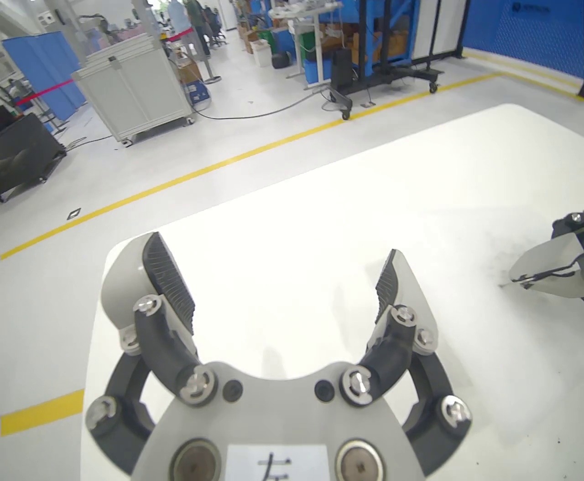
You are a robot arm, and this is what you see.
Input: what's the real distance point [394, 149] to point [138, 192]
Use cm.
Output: 213
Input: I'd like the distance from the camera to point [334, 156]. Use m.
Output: 1.65
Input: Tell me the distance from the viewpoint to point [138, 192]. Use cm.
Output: 190
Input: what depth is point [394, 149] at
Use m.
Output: 0.45
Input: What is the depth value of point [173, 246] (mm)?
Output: 399
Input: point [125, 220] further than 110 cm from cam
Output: Yes.
